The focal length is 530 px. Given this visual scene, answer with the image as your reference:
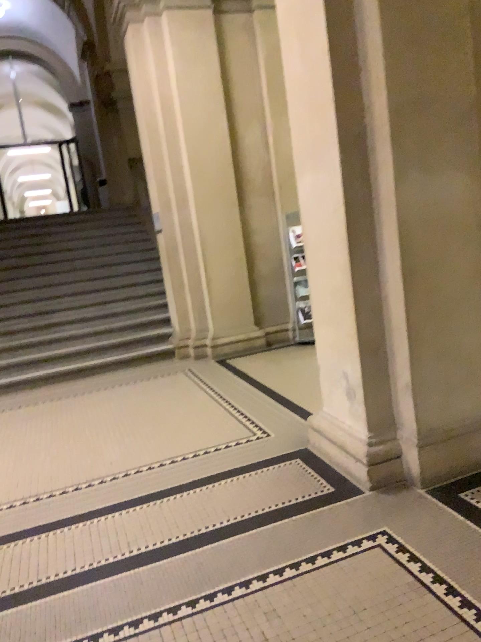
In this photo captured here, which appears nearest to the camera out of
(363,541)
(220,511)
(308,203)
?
(363,541)

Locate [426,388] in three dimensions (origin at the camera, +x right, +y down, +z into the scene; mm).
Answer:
(1006, 403, 2869)

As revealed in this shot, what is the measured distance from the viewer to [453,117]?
2734 mm

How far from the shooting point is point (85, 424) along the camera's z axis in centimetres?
462

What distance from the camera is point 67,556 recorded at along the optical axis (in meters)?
2.64

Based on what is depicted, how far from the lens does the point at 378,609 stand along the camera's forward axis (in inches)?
79.5

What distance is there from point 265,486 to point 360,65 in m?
2.34

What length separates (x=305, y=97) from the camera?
294 centimetres

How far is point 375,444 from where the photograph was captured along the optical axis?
296 cm

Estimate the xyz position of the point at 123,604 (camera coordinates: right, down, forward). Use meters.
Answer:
(-0.49, 1.23, 2.25)

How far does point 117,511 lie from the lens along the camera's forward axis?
303 cm

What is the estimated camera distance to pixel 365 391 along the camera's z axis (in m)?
2.94

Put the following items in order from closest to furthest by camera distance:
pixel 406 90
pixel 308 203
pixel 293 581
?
pixel 293 581
pixel 406 90
pixel 308 203

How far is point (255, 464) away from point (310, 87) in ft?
7.43

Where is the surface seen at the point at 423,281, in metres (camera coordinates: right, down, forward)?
(0.96, -0.17, 2.78)

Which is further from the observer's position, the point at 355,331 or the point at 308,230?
the point at 308,230

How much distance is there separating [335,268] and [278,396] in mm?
1966

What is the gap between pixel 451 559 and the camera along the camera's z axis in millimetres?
2246

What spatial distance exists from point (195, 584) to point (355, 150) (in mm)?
2223

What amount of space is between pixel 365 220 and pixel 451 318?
698mm

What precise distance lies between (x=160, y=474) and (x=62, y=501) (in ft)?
2.02

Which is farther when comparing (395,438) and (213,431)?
(213,431)

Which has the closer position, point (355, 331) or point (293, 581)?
point (293, 581)
